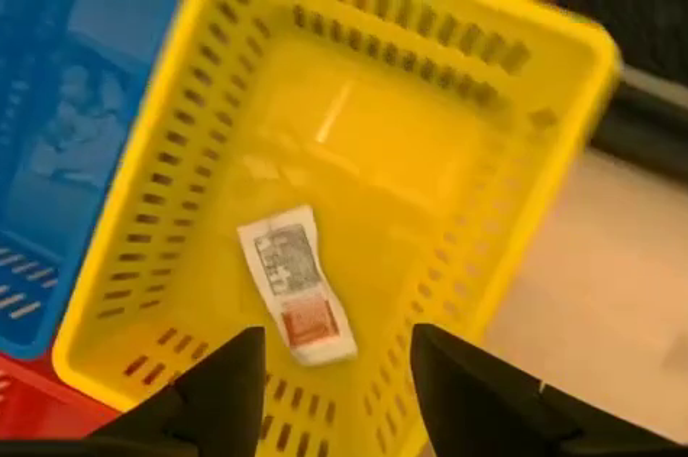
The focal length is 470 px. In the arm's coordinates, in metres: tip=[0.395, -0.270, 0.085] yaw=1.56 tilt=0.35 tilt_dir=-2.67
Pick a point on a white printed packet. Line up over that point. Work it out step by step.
White printed packet: at (278, 237)
Going straight down, the gripper lands at: (350, 298)
Error right in the image ≈ -0.026 m
Error up in the image ≈ 0.024 m
Image right, in the arm's axes = (cos(yaw), sin(yaw)) = (cos(1.56), sin(1.56)) = (0.011, 1.000)
Image up, in the arm's axes = (-sin(yaw), cos(yaw)) = (-1.000, 0.011)
Move = error right × image right + error up × image up = -0.026 × (0.011, 1.000) + 0.024 × (-1.000, 0.011) = (-0.024, -0.026) m
New position = tip + move = (0.395, -0.270) + (-0.024, -0.026) = (0.371, -0.296) m
Distance to move = √((-0.024)² + (-0.026)²) = 0.035 m
Already lined up (within 0.02 m)? 0.035 ≥ 0.02, so no
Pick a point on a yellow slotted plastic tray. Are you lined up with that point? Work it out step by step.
Yellow slotted plastic tray: at (397, 113)
Going straight down, the gripper lands at: (350, 298)
Error right in the image ≈ 0.017 m
Error up in the image ≈ 0.071 m
Image right, in the arm's axes = (cos(yaw), sin(yaw)) = (cos(1.56), sin(1.56)) = (0.011, 1.000)
Image up, in the arm's axes = (-sin(yaw), cos(yaw)) = (-1.000, 0.011)
Move = error right × image right + error up × image up = 0.017 × (0.011, 1.000) + 0.071 × (-1.000, 0.011) = (-0.071, 0.018) m
New position = tip + move = (0.395, -0.270) + (-0.071, 0.018) = (0.324, -0.252) m
Distance to move = √((-0.071)² + 0.018²) = 0.073 m
Lined up (within 0.02 m)? 0.073 ≥ 0.02, so no
